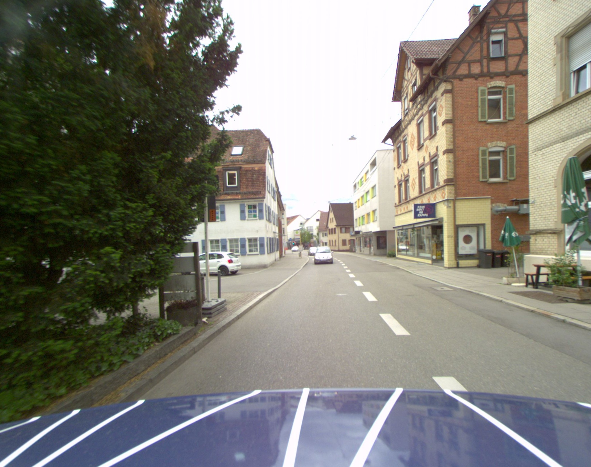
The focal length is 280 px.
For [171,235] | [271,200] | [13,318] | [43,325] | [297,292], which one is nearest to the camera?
[13,318]

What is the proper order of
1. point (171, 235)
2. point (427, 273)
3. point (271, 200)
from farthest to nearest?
point (271, 200) → point (427, 273) → point (171, 235)

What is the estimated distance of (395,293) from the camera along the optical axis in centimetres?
938

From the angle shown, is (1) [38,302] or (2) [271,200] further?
(2) [271,200]

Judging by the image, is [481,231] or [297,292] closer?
[297,292]

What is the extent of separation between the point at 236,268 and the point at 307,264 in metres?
9.61

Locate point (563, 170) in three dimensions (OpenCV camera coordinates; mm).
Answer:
(8111, -1883, 8085)

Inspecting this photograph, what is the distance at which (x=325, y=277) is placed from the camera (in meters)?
15.1

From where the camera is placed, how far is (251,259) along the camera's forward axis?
21745 mm

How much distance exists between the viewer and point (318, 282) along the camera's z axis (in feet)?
43.4

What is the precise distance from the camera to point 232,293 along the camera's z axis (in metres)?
10.2

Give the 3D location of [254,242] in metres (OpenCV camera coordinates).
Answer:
(-3.20, 0.76, 22.01)

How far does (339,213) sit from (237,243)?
43029 millimetres

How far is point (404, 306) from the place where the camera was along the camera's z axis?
24.5 ft

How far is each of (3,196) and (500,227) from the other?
18454 millimetres

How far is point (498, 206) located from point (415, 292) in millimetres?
9356

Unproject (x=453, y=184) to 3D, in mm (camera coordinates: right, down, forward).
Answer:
(8792, -2665, 15018)

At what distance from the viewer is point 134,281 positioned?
279cm

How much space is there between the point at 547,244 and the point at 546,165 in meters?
2.54

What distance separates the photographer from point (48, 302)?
2.88 meters

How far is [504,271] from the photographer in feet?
44.8

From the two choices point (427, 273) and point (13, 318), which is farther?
point (427, 273)

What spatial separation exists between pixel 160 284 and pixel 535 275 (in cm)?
1125
